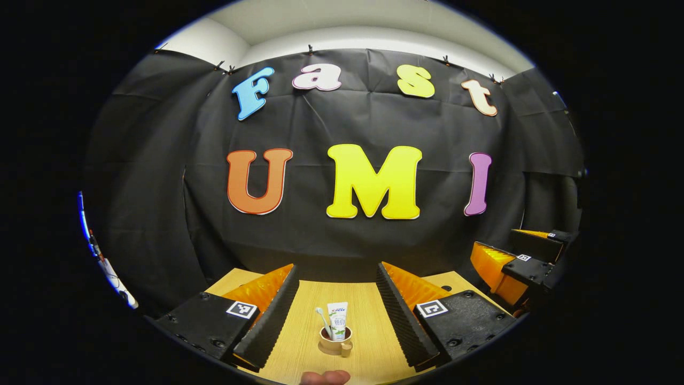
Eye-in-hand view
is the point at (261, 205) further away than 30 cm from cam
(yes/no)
Yes
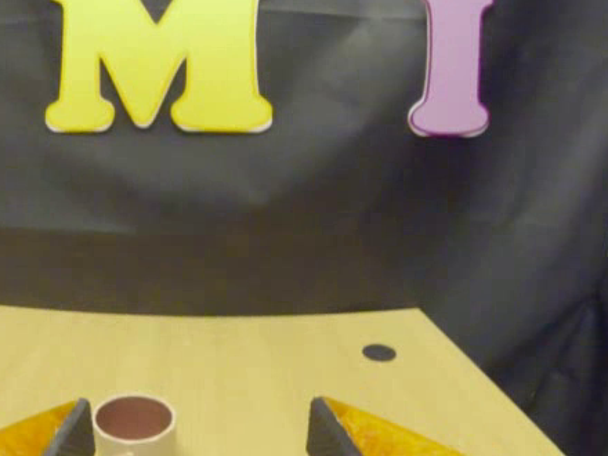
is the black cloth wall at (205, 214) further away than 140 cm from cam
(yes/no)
No
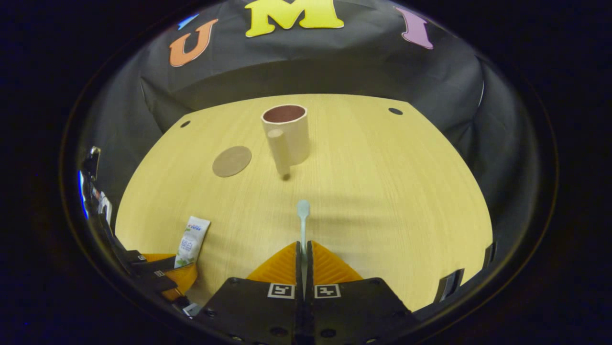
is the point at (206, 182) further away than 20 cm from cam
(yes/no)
Yes
